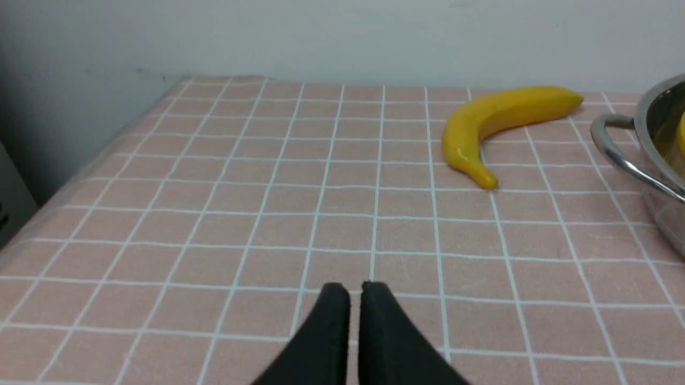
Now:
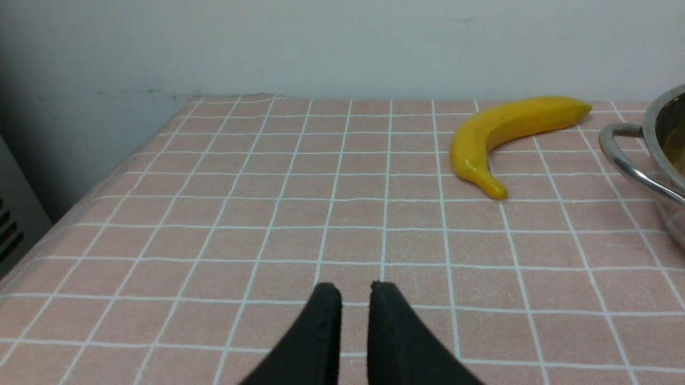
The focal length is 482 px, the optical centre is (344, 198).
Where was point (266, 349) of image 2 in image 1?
[258, 338]
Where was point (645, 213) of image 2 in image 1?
[633, 205]
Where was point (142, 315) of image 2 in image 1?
[130, 300]
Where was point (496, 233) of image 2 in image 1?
[487, 224]
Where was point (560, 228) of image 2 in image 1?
[550, 219]
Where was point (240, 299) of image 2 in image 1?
[229, 285]
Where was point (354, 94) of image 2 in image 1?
[346, 79]
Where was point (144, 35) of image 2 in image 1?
[133, 12]
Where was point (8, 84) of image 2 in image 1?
out of view
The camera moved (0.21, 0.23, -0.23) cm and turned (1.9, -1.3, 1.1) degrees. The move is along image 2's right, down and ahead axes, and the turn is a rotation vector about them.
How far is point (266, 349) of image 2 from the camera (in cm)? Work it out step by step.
Match in image 1: (258, 338)
Lens distortion: small
Corrected for the turn = (258, 338) rotated by (-1.9, 1.3, -1.1) degrees = (271, 356)
Disparity in y = 356 - 349 = 7 px, too small to triangulate
Depth ≈ 28.6 cm
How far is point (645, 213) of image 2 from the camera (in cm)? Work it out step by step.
Match in image 1: (633, 205)
Lens distortion: small
Corrected for the turn = (633, 205) rotated by (-1.9, 1.3, -1.1) degrees = (649, 215)
Disparity in x = 649 - 645 = 4 px, too small to triangulate
Depth ≈ 37.2 cm
